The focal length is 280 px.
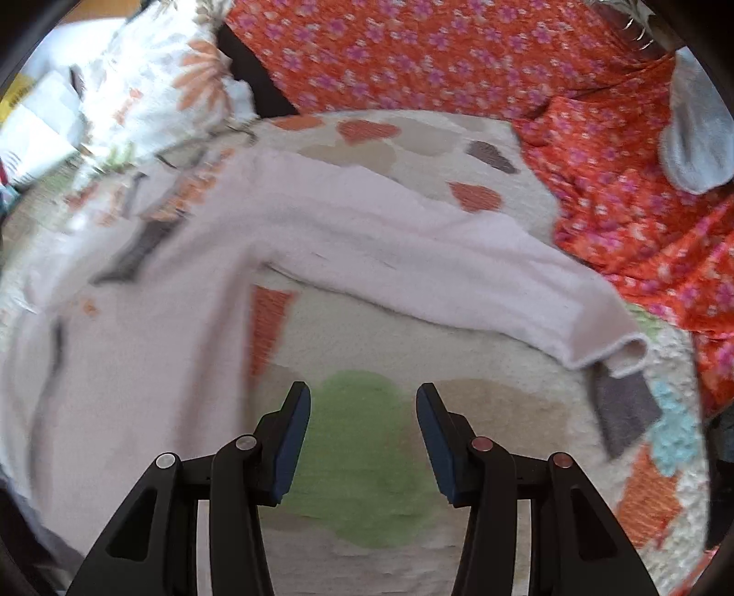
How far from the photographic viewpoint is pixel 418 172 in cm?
26.1

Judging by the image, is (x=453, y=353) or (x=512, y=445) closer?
(x=512, y=445)

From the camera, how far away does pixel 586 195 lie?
22.9 centimetres

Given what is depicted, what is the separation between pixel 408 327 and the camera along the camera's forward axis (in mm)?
175

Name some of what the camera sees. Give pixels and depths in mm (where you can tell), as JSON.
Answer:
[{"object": "grey-blue garment", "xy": [697, 142]}, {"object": "patchwork quilt", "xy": [501, 409], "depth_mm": 143}, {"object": "orange floral cloth", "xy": [597, 138]}]

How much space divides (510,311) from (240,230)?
22.3 cm

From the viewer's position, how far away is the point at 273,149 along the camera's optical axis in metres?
0.289

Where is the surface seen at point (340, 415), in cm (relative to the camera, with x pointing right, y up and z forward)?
(-1.2, -5.3, 14.4)

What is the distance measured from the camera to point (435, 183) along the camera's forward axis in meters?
0.253

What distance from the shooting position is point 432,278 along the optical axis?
0.194 metres

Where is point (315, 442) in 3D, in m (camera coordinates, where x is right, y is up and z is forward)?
(-0.024, -0.067, 0.137)

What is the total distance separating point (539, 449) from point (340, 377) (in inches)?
5.01

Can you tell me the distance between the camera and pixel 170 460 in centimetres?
6.2

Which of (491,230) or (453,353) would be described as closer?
(453,353)

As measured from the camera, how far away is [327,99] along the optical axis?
385 millimetres

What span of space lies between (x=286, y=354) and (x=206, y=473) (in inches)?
3.99

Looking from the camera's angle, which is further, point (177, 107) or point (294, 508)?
point (177, 107)

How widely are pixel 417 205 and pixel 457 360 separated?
144 millimetres
